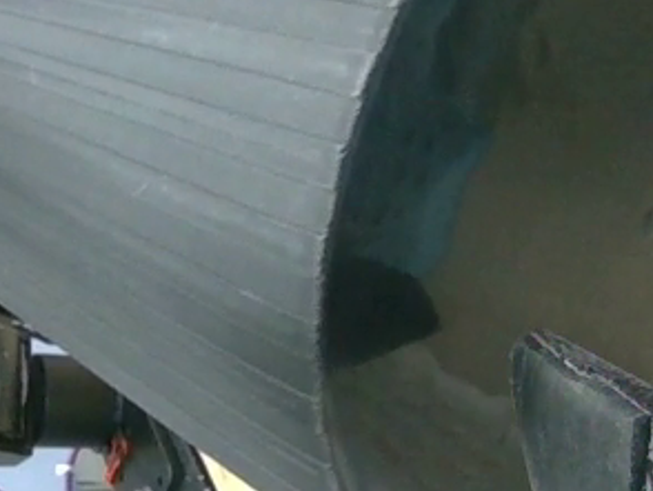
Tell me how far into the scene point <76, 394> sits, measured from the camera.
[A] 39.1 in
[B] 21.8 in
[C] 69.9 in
[B] 21.8 in
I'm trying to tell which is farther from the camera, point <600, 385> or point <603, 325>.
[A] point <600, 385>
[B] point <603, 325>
[B] point <603, 325>
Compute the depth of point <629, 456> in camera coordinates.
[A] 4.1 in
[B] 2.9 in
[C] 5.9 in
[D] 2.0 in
[A] 4.1 in
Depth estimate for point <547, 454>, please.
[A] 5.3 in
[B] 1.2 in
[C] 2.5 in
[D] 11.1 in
[A] 5.3 in
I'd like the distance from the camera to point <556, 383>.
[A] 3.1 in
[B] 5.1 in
[B] 5.1 in
